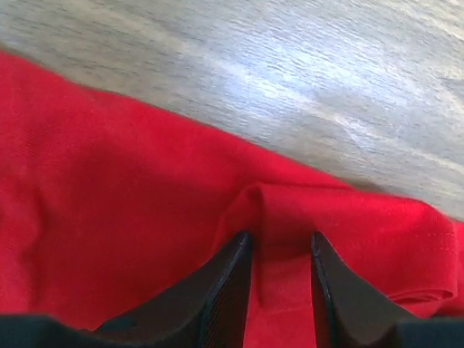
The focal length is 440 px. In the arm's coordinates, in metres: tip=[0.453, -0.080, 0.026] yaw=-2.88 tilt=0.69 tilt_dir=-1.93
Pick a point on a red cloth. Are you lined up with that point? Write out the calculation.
Red cloth: pixel (84, 197)
Spot straight below the gripper: (277, 241)
Gap right in the picture ≈ -0.057 m
Gap up in the picture ≈ 0.024 m
Picture right, in the arm's axes = (cos(yaw), sin(yaw)) = (cos(-2.88), sin(-2.88)) = (-0.966, -0.259)
Picture up, in the arm's axes = (-sin(yaw), cos(yaw)) = (0.259, -0.966)
Move = gap right × picture right + gap up × picture up = -0.057 × (-0.966, -0.259) + 0.024 × (0.259, -0.966) = (0.061, -0.008) m
Target = tip + move = (0.453, -0.080) + (0.061, -0.008) = (0.514, -0.088) m
Distance to move = √(0.061² + (-0.008)²) = 0.062 m
Lined up (within 0.02 m)? 0.062 ≥ 0.02, so no
